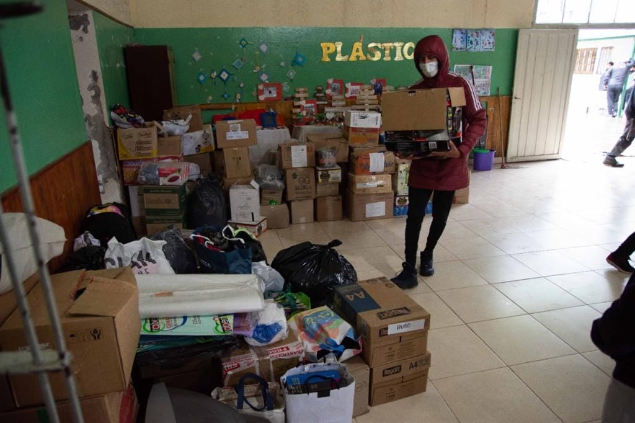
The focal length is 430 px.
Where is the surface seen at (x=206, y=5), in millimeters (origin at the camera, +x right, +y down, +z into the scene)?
(-1324, -2445, 5152)

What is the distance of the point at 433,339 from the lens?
2289 mm

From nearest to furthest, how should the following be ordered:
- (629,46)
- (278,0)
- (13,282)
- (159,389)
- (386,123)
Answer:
(13,282), (159,389), (386,123), (278,0), (629,46)

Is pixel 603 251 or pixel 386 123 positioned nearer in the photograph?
pixel 386 123

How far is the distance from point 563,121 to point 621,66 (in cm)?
478

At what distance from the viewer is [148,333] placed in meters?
1.58

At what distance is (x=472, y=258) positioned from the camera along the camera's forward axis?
3.25 meters

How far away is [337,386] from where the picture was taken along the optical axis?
1.59m

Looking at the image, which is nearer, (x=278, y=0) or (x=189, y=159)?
(x=189, y=159)

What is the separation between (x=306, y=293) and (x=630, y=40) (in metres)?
14.4

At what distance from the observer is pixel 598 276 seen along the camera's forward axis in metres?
2.94

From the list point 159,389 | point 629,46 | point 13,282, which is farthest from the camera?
point 629,46

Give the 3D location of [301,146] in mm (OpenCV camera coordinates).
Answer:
(-145, -594, 3969)

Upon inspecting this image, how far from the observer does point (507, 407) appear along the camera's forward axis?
183cm

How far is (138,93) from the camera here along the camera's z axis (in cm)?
439

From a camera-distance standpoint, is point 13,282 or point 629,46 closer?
point 13,282

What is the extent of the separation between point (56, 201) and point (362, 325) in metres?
1.62

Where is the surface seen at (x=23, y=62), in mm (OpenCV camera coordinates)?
(-1333, -674, 1966)

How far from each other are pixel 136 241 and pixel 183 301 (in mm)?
753

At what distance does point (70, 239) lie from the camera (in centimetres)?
233

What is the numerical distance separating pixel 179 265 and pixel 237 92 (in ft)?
11.8

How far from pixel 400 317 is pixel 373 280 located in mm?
381

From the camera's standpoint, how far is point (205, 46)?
5.26 m
